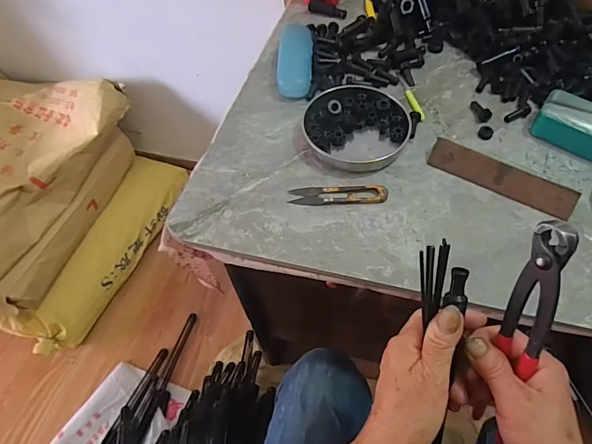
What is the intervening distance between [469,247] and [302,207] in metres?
0.20

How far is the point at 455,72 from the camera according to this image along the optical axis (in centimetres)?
61.9

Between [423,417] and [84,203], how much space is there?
114.3 cm

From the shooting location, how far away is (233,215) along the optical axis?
479mm

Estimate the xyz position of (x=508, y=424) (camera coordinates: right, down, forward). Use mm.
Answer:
(150, 143, 257)

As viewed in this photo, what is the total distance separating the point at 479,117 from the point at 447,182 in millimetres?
137

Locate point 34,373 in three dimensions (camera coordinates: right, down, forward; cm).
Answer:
(-71.8, 42.6, 119.6)

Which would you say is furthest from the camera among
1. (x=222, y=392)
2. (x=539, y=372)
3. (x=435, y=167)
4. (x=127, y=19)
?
(x=127, y=19)

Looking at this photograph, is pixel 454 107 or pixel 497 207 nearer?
pixel 497 207

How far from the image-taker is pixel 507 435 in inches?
10.16

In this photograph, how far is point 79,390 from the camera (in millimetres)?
1156

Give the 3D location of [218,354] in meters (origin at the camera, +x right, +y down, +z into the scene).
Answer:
(-0.211, 0.378, 1.145)

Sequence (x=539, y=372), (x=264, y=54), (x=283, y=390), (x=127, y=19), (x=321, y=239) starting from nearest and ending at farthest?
1. (x=539, y=372)
2. (x=321, y=239)
3. (x=283, y=390)
4. (x=264, y=54)
5. (x=127, y=19)

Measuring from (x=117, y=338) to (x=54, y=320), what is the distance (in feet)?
0.56

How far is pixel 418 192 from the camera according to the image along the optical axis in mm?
483

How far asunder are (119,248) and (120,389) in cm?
41.9

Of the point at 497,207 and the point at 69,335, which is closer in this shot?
the point at 497,207

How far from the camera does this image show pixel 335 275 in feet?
1.41

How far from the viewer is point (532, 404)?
25.2 centimetres

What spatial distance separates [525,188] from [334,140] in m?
0.25

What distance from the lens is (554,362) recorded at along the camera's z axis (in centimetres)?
27.1

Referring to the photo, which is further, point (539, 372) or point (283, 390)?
point (283, 390)

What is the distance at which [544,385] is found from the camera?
0.26m
